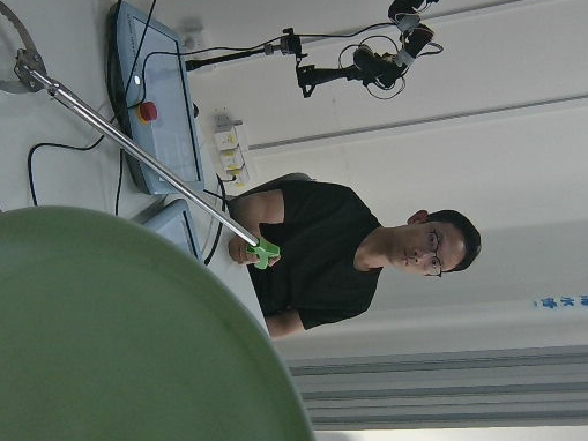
What depth would a depth sensor at the camera report for point (165, 84)? Tell me briefly. In camera coordinates, point (165, 84) has a depth of 923 mm.
Of point (542, 418) and the plate at (89, 365), is the latter farther from the camera? It may not be in the frame, in which case answer none. no
